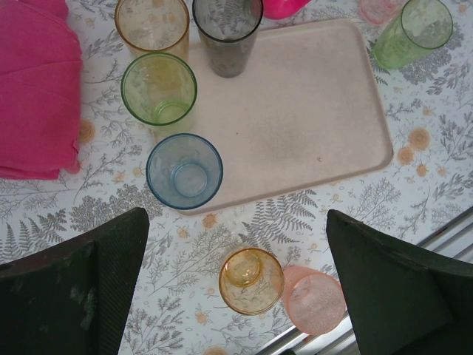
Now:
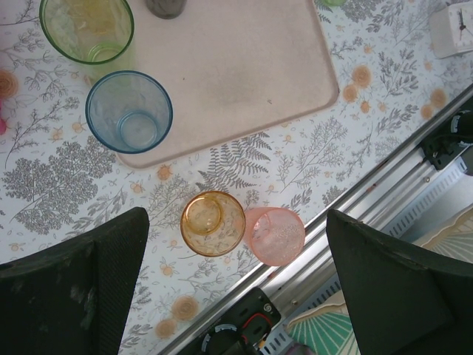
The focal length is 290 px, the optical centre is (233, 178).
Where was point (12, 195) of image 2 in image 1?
[75, 228]
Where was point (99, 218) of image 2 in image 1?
[145, 258]
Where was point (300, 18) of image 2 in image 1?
[356, 80]
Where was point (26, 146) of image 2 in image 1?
[93, 185]
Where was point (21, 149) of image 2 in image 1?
[88, 188]
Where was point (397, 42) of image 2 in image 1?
[462, 105]
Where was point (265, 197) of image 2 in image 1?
[307, 255]
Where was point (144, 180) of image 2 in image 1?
[190, 226]
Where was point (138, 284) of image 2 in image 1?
[172, 328]
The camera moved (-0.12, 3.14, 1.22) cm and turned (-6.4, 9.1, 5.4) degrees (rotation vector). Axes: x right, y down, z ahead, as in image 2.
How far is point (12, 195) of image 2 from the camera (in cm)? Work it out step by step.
Match in image 1: (75, 228)
Lens distortion: small
With the camera's turn undone = (75, 228) rotated by (6.4, -9.1, -5.4) degrees = (17, 217)
Parallax in y = 217 − 195 = 22 px
Pixels from centre = 217 − 178 = 39 px
Depth = (focal length × move down − pixels from centre × move ahead) ÷ parallax = (290 × 3.14 − 39 × 1.22) ÷ 22 = (910.6 − 47.58) ÷ 22 = 863.02 ÷ 22 = 39.2 cm
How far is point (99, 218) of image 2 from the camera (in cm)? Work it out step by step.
Match in image 1: (145, 258)
Lens distortion: small
With the camera's turn undone = (145, 258) rotated by (6.4, -9.1, -5.4) degrees = (102, 238)
Parallax in y = 238 − 218 = 20 px
Pixels from centre = 238 − 178 = 60 px
Depth = (focal length × move down − pixels from centre × move ahead) ÷ parallax = (290 × 3.14 − 60 × 1.22) ÷ 20 = (910.6 − 73.2) ÷ 20 = 837.4 ÷ 20 = 41.9 cm
